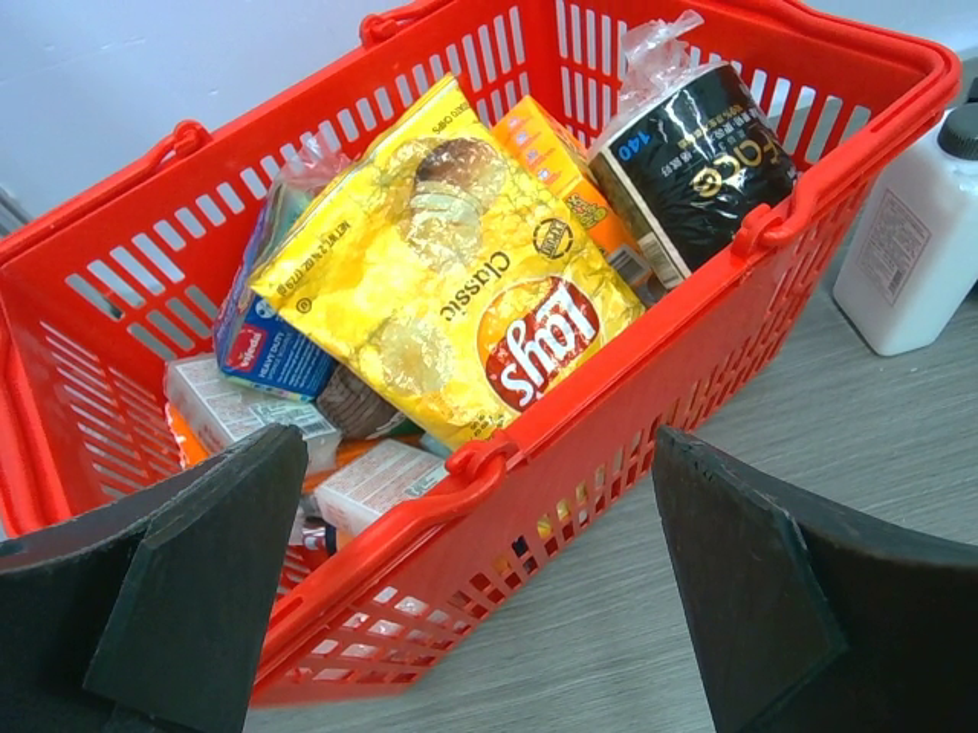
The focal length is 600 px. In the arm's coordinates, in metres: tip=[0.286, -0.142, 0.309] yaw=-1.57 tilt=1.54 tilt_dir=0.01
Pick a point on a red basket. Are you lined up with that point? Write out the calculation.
Red basket: at (113, 283)
Going straight down, the gripper lands at: (568, 675)
Offset right in the picture ~ -0.263 m
Offset up in the picture ~ 0.207 m
Picture right, in the arm's axes = (cos(yaw), sin(yaw)) = (cos(-1.57), sin(-1.57)) = (0.001, -1.000)
Picture up, in the arm's axes = (-sin(yaw), cos(yaw)) = (1.000, 0.001)
Move = offset right * picture right + offset up * picture up = -0.263 * (0.001, -1.000) + 0.207 * (1.000, 0.001) = (0.207, 0.263) m
Goal = tip + move = (0.286, -0.142) + (0.207, 0.263) = (0.493, 0.121) m
Length of the move = sqrt(0.207**2 + 0.263**2) = 0.335 m
Lined up (within 0.02 m)? 0.335 >= 0.02, so no
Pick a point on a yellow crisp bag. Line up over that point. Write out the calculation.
Yellow crisp bag: at (436, 268)
Going straight down, the gripper lands at: (568, 675)
Offset right in the picture ~ -0.048 m
Offset up in the picture ~ 0.189 m
Picture right, in the arm's axes = (cos(yaw), sin(yaw)) = (cos(-1.57), sin(-1.57)) = (0.001, -1.000)
Picture up, in the arm's axes = (-sin(yaw), cos(yaw)) = (1.000, 0.001)
Move = offset right * picture right + offset up * picture up = -0.048 * (0.001, -1.000) + 0.189 * (1.000, 0.001) = (0.189, 0.048) m
Goal = tip + move = (0.286, -0.142) + (0.189, 0.048) = (0.475, -0.094) m
Length of the move = sqrt(0.189**2 + 0.048**2) = 0.195 m
Lined up before the move (within 0.02 m)? 0.195 >= 0.02, so no
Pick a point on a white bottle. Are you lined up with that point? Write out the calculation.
White bottle: at (908, 274)
Going straight down, the gripper lands at: (568, 675)
Offset right in the picture ~ 0.251 m
Offset up in the picture ~ 0.211 m
Picture right, in the arm's axes = (cos(yaw), sin(yaw)) = (cos(-1.57), sin(-1.57)) = (0.001, -1.000)
Picture up, in the arm's axes = (-sin(yaw), cos(yaw)) = (1.000, 0.001)
Move = offset right * picture right + offset up * picture up = 0.251 * (0.001, -1.000) + 0.211 * (1.000, 0.001) = (0.211, -0.251) m
Goal = tip + move = (0.286, -0.142) + (0.211, -0.251) = (0.497, -0.393) m
Length of the move = sqrt(0.211**2 + (-0.251)**2) = 0.328 m
Lined up (within 0.02 m)? 0.328 >= 0.02, so no
